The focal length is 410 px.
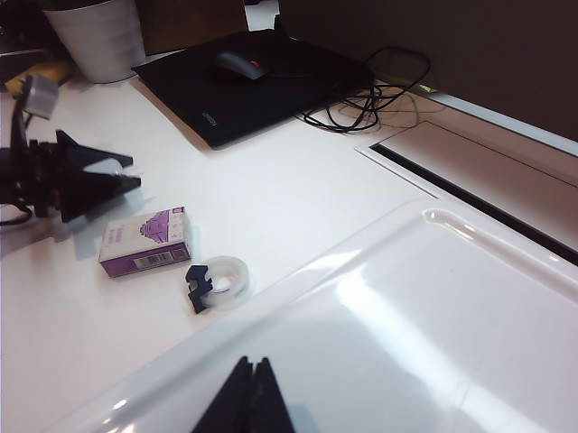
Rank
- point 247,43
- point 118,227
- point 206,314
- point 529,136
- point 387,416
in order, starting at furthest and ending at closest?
point 247,43 > point 529,136 > point 118,227 > point 206,314 > point 387,416

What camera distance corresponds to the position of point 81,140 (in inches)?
23.90

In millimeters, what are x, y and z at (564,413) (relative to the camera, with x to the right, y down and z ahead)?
(155, 114, 234)

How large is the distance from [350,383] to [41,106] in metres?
0.36

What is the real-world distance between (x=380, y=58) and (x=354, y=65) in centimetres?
5.2

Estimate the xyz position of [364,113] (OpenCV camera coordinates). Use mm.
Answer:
(93, -136, 547)

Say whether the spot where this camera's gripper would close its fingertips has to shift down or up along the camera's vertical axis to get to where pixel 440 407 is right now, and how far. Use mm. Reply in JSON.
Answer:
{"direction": "down", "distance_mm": 78}

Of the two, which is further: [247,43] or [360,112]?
[247,43]

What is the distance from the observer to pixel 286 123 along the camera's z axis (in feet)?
1.84

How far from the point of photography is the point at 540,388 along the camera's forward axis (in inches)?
9.71

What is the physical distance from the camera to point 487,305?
0.971 feet

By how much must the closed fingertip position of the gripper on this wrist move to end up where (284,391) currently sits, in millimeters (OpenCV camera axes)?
(2, 78, 173)

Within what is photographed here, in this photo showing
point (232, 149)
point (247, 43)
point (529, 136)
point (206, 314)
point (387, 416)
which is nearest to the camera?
point (387, 416)

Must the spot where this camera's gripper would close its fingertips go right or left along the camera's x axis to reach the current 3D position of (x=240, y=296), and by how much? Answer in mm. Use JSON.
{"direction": "left", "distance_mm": 35}

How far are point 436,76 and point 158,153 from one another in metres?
0.37

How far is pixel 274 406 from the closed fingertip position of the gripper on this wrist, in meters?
0.01

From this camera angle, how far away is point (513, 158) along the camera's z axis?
42.5cm

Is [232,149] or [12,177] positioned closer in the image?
[12,177]

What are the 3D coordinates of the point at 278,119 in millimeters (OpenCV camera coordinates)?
(-21, -129, 553)

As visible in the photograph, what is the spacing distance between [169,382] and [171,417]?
2.5 cm

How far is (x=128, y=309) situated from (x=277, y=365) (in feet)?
0.46

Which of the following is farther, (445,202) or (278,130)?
(278,130)

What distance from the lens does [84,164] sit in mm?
436

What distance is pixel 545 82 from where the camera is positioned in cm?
39.2

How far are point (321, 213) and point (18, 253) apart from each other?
0.31 m

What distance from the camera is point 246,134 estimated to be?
1.795 feet

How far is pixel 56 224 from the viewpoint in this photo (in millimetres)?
451
